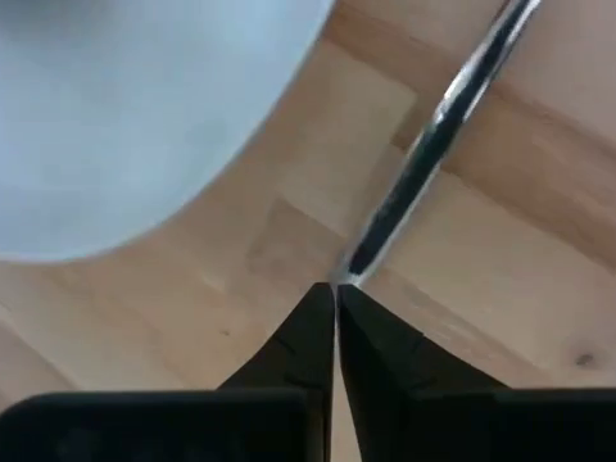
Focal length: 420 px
- between point x=325, y=81 and point x=356, y=340 which is further from camera
- Looks like point x=325, y=81.
- between point x=451, y=46 and point x=167, y=386 which is further from camera
- Looks like point x=167, y=386.
- between point x=108, y=116 and point x=533, y=135 which is further from camera
- Looks like point x=108, y=116.
- I want to know how far point x=588, y=300 is from the camera.
- The camera is 105 mm from point x=588, y=300.
- Point x=533, y=135 and point x=108, y=116: distance?
- That's roughly 125 mm.
- distance point x=356, y=340 and point x=451, y=46
- Around 71 mm, point to point.
- Now find how far point x=325, y=81 is from point x=588, y=300.
- Close to 87 mm.
